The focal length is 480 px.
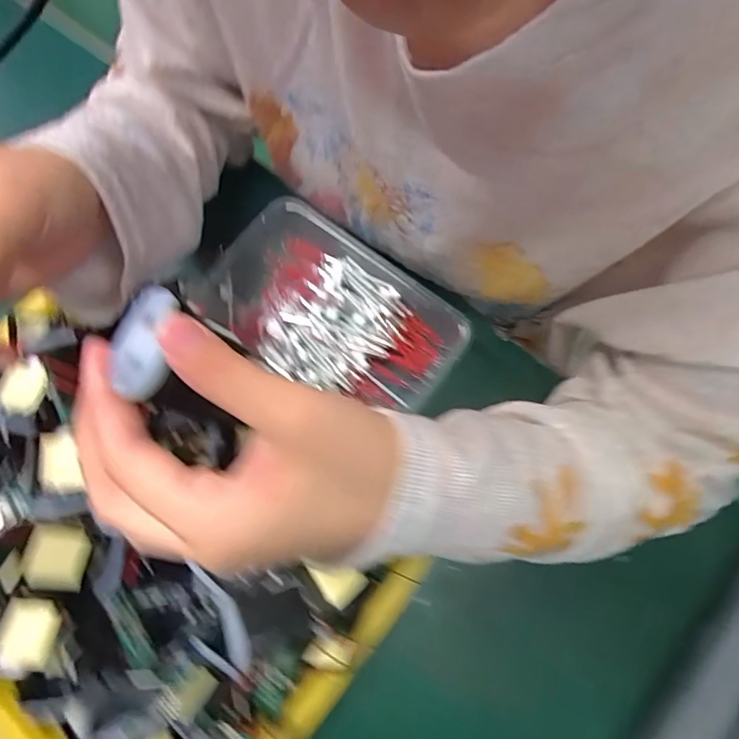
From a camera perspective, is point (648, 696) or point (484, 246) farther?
point (648, 696)

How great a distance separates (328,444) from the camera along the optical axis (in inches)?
6.07

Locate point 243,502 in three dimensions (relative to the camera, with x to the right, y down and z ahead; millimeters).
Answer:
(-38, 40, 146)

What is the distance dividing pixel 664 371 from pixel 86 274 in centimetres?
29.4

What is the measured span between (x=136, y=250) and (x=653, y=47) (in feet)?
0.75

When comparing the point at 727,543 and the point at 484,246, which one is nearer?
the point at 484,246

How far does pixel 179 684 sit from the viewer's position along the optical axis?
260mm

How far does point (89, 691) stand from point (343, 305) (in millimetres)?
279

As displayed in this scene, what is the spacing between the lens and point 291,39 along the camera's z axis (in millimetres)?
246

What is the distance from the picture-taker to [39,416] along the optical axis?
273 mm

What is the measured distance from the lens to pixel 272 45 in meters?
0.25

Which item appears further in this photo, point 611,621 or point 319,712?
point 611,621

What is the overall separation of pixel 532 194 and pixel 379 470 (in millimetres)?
153

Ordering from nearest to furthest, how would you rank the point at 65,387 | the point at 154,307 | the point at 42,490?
the point at 154,307, the point at 42,490, the point at 65,387

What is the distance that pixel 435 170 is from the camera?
0.818 ft

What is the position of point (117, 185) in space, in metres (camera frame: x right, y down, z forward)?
(-0.115, -0.084, 0.219)

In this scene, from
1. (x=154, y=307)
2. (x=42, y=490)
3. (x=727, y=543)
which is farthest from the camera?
(x=727, y=543)

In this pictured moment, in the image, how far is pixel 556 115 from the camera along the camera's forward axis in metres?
0.19

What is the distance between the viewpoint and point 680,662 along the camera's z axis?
297 millimetres

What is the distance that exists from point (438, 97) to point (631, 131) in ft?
0.25

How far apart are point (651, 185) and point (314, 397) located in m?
0.16

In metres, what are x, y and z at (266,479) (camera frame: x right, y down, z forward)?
(-0.032, 0.034, 0.148)

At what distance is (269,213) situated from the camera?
329 millimetres
